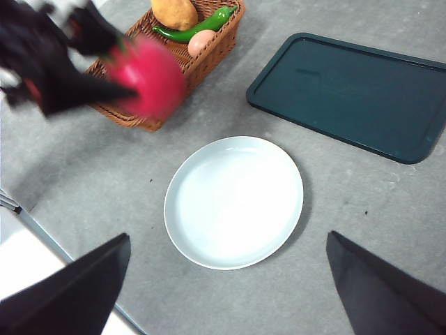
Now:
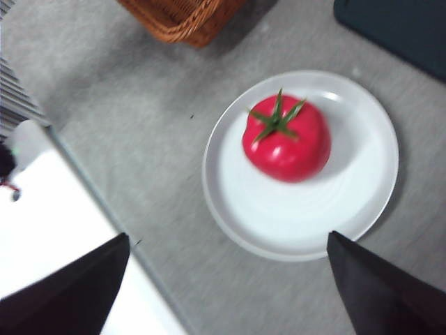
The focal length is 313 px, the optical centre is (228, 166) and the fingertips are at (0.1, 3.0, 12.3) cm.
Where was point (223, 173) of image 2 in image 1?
[180, 216]
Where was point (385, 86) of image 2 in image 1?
[287, 141]
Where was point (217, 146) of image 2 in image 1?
[173, 197]
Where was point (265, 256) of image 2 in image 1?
[222, 273]
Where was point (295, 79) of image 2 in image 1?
[226, 143]
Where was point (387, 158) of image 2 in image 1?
[296, 187]
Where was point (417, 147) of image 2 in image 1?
[314, 176]
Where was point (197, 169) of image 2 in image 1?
[158, 219]
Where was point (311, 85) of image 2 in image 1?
[238, 146]
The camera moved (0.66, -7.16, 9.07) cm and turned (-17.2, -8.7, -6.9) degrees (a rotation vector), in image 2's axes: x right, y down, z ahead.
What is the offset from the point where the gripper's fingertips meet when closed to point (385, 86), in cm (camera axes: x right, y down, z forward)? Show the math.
In image 1: (287, 141)
Lens distortion: small
With the camera's turn undone = (287, 141) rotated by (17.2, 8.7, 6.9) degrees = (354, 49)
Disparity in y = 49 - 86 = -37 px
Pixels from centre = 49 - 166 = -117 px
Depth = (focal length * move down - pixels from centre * move ahead) / disparity = (313 * (-7.16) - (-117) * 9.07) / (-37) = (-2241.08 - (-1061.19)) / (-37) = -1179.89 / (-37) = 31.9 cm
Right of the camera ~ 15.8 cm
Down from the camera ~ -8.1 cm
From the fingertips = (right, down, depth) - fingertips = (15.8, -8.1, 31.9) - (0.1, 3.0, 12.3) = (15.7, -11.1, 19.6) cm
Between the fingers? no
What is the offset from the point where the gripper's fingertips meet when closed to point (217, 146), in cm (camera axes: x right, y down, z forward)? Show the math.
In image 1: (173, 197)
Lens distortion: small
With the camera's turn undone = (173, 197) rotated by (17.2, 8.7, 6.9) degrees = (223, 98)
Disparity in y = 98 - 146 = -48 px
Pixels from centre = 98 - 166 = -68 px
Depth = (focal length * move down - pixels from centre * move ahead) / disparity = (313 * (-7.16) - (-68) * 9.07) / (-48) = (-2241.08 - (-616.76)) / (-48) = -1624.32 / (-48) = 33.8 cm
Right of the camera = (x - centre x) * depth / focal length = (217 - 228) * 33.8 / 313 = -1.2 cm
Down from the camera = (y - centre y) * depth / focal length = (146 - 166) * 33.8 / 313 = -2.2 cm
From the fingertips = (right, down, depth) - fingertips = (-1.2, -2.2, 33.8) - (0.1, 3.0, 12.3) = (-1.3, -5.2, 21.5) cm
Between the fingers? no
